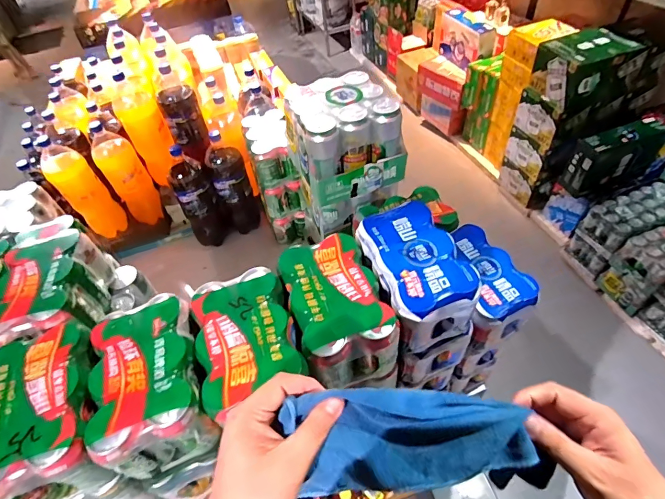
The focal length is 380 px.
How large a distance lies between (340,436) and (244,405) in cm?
9.7

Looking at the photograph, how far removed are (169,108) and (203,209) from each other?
0.29 metres

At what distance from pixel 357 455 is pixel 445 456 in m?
0.09

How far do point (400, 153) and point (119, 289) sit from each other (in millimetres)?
618

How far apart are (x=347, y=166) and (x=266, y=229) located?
1.860 feet

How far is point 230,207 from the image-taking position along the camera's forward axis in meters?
1.20

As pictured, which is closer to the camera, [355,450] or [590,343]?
[355,450]

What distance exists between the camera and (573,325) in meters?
1.97

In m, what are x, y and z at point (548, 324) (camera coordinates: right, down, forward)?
(1.120, 0.391, 1.991)

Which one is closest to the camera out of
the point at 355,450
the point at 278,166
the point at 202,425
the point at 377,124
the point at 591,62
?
the point at 355,450

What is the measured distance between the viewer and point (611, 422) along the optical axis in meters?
0.35

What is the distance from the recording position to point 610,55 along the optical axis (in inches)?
71.76

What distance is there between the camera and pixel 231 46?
1.86m

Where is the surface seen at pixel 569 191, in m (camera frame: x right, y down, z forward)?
(1.332, -0.327, 2.153)

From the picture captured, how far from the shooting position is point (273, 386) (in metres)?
0.36

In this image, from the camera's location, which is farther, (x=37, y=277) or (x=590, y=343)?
(x=590, y=343)

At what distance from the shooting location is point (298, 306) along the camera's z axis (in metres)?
0.52

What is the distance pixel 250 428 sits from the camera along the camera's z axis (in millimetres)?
334

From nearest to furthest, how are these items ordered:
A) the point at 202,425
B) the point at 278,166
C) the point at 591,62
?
the point at 202,425, the point at 278,166, the point at 591,62

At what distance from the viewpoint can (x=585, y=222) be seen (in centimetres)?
201.6

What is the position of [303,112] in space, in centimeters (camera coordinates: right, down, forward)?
(-5.5, -26.4, 74.1)

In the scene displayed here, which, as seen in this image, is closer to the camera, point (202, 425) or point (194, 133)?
point (202, 425)

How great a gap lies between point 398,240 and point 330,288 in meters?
0.13
